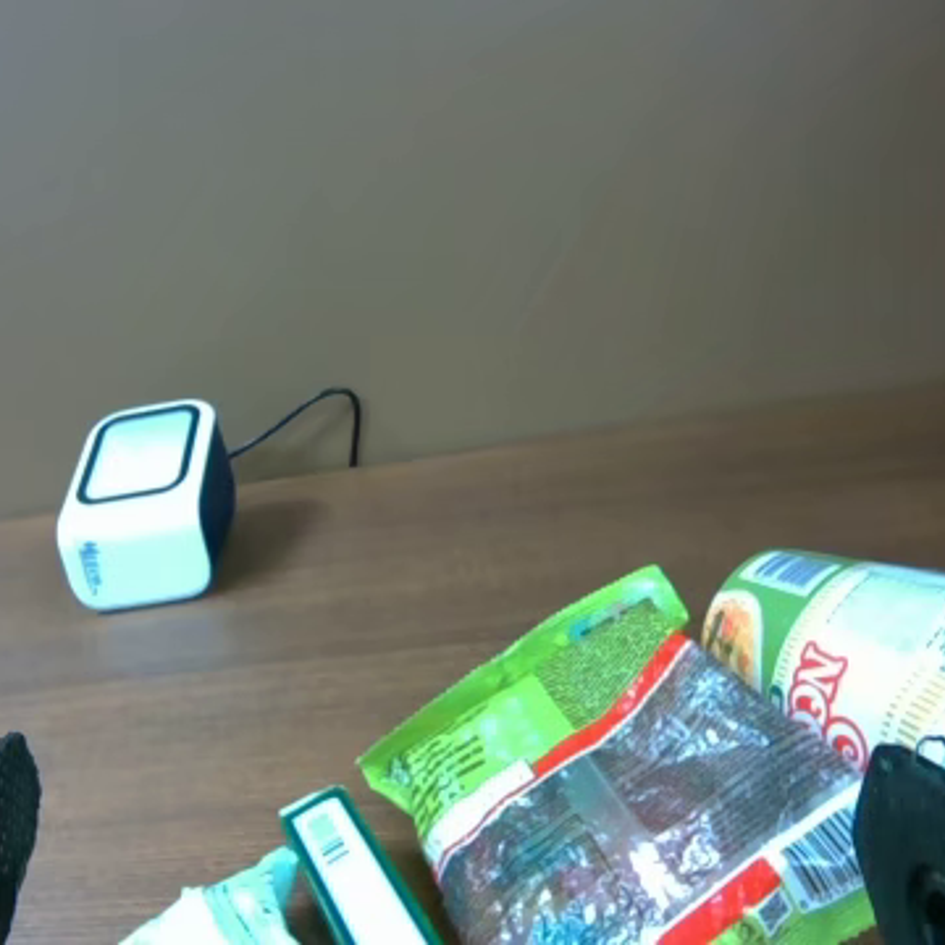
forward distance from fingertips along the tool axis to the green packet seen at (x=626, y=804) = 0.12 metres.
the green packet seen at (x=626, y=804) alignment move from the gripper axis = 0.05 metres to the right, 0.13 metres down.
